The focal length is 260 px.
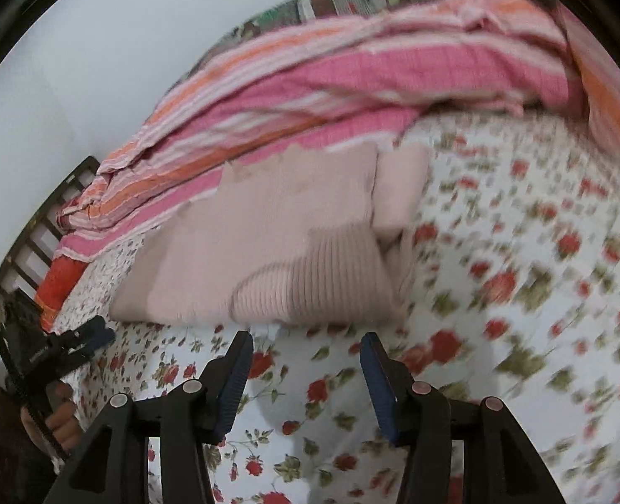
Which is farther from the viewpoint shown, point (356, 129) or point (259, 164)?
point (259, 164)

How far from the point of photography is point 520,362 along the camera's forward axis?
0.082 m

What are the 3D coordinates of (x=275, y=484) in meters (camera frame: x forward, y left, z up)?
(0.091, 0.018, -0.119)

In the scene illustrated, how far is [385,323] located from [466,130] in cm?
28.3

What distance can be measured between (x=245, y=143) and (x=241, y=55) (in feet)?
0.557

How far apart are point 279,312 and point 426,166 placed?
0.191 metres

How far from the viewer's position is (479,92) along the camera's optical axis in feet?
0.798

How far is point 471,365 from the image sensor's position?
9.6cm

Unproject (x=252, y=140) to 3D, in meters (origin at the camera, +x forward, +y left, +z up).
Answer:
(0.408, 0.098, 0.195)

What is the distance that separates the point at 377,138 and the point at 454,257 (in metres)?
0.225

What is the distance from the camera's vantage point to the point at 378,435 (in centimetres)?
9.2

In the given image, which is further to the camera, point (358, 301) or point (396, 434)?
point (358, 301)

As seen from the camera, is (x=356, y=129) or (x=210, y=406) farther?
(x=356, y=129)

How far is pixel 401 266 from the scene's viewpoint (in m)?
0.149

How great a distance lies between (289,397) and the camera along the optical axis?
0.123m

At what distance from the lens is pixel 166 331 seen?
0.715 ft

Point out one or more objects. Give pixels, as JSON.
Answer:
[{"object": "slatted bed rail", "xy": [47, 214]}]

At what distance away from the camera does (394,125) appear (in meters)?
0.314
